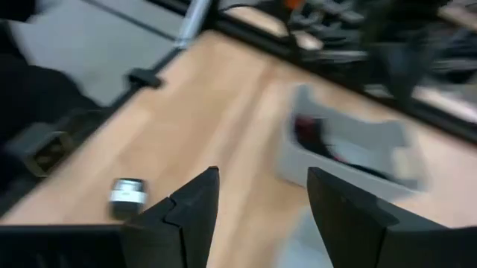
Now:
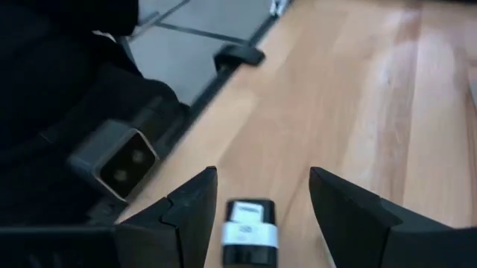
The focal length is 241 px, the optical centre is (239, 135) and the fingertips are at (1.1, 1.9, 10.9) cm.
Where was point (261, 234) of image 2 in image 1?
[135, 196]
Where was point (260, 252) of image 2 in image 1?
[131, 205]
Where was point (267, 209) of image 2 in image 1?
[141, 184]
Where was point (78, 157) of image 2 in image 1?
[12, 147]
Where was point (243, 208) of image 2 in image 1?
[126, 183]
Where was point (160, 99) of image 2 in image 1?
[79, 109]
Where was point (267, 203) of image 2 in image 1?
[141, 181]
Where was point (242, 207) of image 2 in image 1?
[126, 182]
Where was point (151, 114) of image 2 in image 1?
[71, 120]
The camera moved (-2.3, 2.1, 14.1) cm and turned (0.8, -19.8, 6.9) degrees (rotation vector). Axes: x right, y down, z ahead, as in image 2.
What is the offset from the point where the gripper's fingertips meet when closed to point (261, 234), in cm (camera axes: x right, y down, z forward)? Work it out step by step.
Match in image 1: (135, 196)
Lens distortion: small
Without the rotation = (135, 196) rotated by (-0.8, 19.8, -6.9) degrees = (231, 201)
Parallax in y = 201 - 234 = -33 px
Pixels from centre = 201 - 135 = 66 px
Depth = (focal length * move down - pixels from centre * move ahead) / parallax = (241 * 2.1 - 66 * 14.1) / (-33) = (506.1 - 930.6) / (-33) = -424.5 / (-33) = 12.9 cm
Right of the camera = (x - centre x) * depth / focal length = (261 - 239) * 12.9 / 241 = 1.2 cm
Down from the camera = (y - centre y) * depth / focal length = (234 - 135) * 12.9 / 241 = 5.3 cm
From the fingertips = (right, down, depth) - fingertips = (1.2, 5.3, 12.9) - (1.1, 1.9, 10.9) = (0.1, 3.4, 2.0) cm
Between the fingers? no
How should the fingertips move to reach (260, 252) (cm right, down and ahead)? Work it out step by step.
Match in image 1: (131, 205)
Lens distortion: small
Without the rotation = (131, 205) rotated by (-0.8, 19.8, -6.9) degrees = (229, 210)
Parallax in y = 210 - 252 = -42 px
Pixels from centre = 210 - 135 = 75 px
Depth = (focal length * move down - pixels from centre * move ahead) / parallax = (241 * 2.1 - 75 * 14.1) / (-42) = (506.1 - 1057.5) / (-42) = -551.4 / (-42) = 13.1 cm
Right of the camera = (x - centre x) * depth / focal length = (260 - 239) * 13.1 / 241 = 1.1 cm
Down from the camera = (y - centre y) * depth / focal length = (252 - 135) * 13.1 / 241 = 6.4 cm
From the fingertips = (right, down, depth) - fingertips = (1.1, 6.4, 13.1) - (1.1, 1.9, 10.9) = (0.0, 4.5, 2.2) cm
Between the fingers? no
